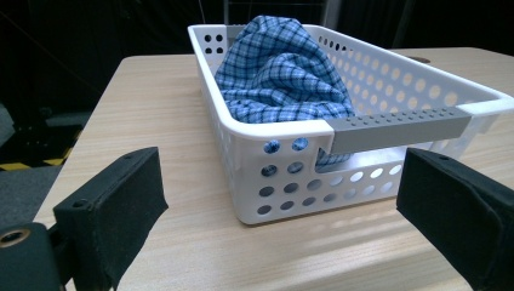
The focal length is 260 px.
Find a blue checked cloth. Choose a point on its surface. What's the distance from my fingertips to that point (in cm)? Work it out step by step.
Where the fingertips would meet: at (279, 163), depth ~ 11.4 cm
Blue checked cloth: at (281, 79), depth ~ 20.4 cm
Ahead = object depth - fingertip depth = 20.4 - 11.4 = 9.0 cm
Right of the fingertips ~ 1.0 cm
Down from the fingertips ~ -5.9 cm
Total distance = sqrt(ahead**2 + right**2 + down**2) = sqrt(9.0**2 + 1.0**2 + (-5.9)**2) = 10.8 cm
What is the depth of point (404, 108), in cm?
22.4
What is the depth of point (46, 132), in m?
1.35
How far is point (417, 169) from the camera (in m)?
0.09
